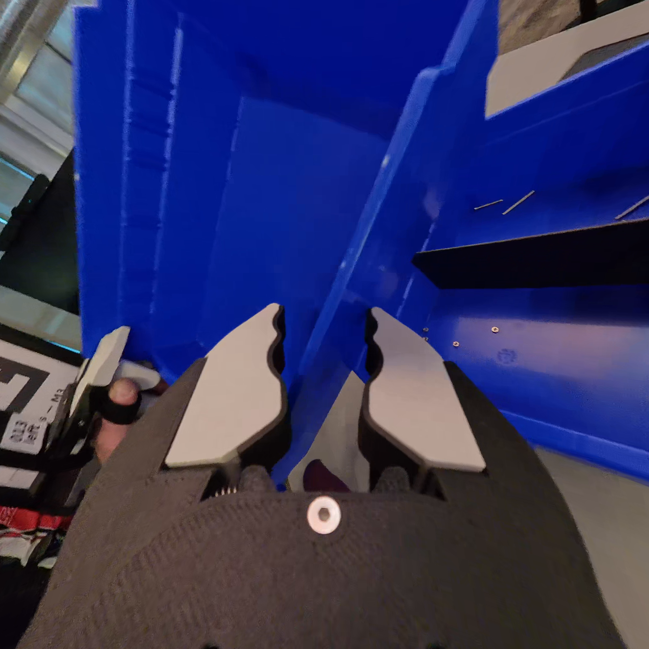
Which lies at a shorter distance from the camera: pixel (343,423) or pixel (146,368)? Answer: pixel (146,368)
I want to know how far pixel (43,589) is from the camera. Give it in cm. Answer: 30cm
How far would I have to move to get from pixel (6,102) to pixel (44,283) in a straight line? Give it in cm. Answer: 216cm
